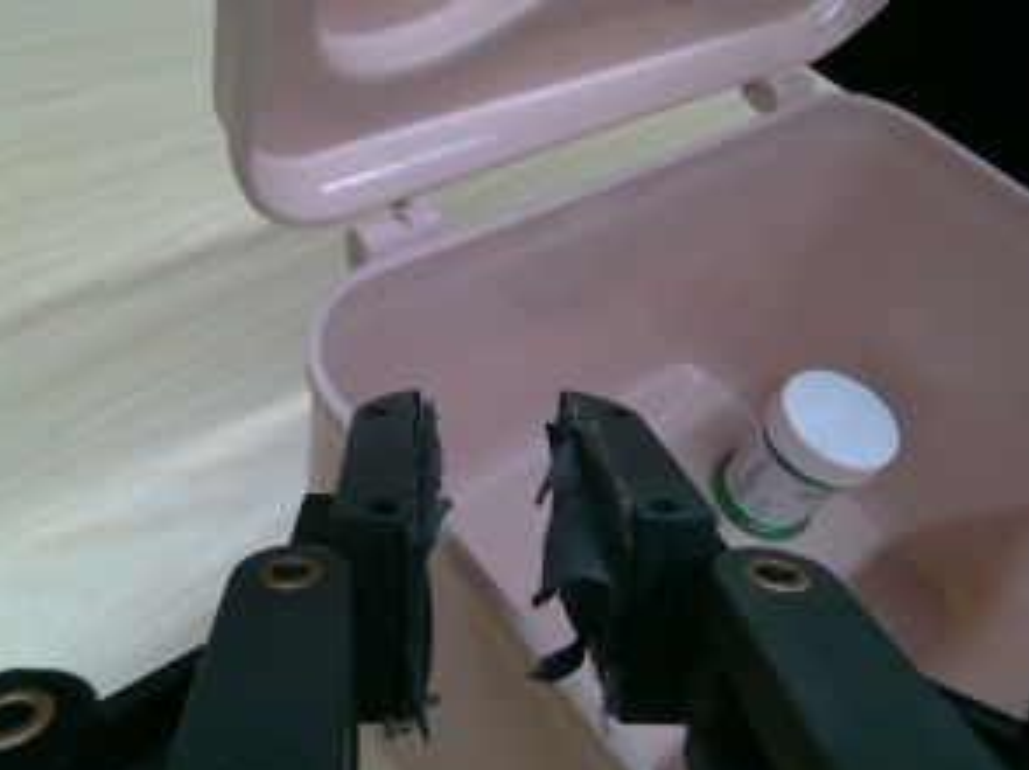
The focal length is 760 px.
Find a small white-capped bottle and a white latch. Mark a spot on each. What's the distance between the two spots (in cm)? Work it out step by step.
Small white-capped bottle: at (827, 442), depth ≈ 24.6 cm
White latch: at (407, 222), depth ≈ 15.9 cm
Difference in the image plane ≈ 14.3 cm
Depth difference = 24.6 − 15.9 = 8.7 cm
Distance = √(difference in the image plane² + depth difference²) = √(14.3² + 8.7²) = 16.7 cm
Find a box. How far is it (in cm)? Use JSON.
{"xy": [820, 243], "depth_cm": 26.9}
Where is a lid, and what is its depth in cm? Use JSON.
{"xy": [383, 96], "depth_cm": 15.7}
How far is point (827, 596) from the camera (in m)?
0.068
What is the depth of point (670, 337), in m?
0.302
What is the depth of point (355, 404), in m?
0.175
